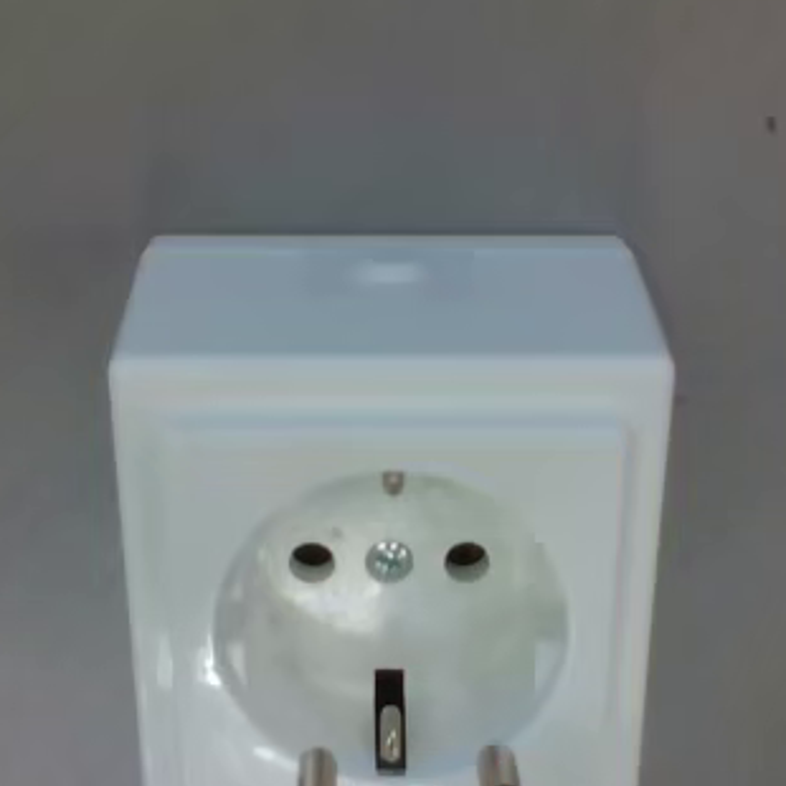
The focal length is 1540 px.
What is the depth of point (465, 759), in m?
0.180
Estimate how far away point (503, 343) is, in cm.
16.3
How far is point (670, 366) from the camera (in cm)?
16.2
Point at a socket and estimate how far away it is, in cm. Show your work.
Position in the image: (391, 442)
Opposite edges: (122, 529), (657, 529)
Size in the image = 657 − 122 = 535 px
Physical size ≈ 5.9 cm
Depth = focal length × physical size ÷ size in the image = 1540 × 5.9 ÷ 535 = 17.0 cm
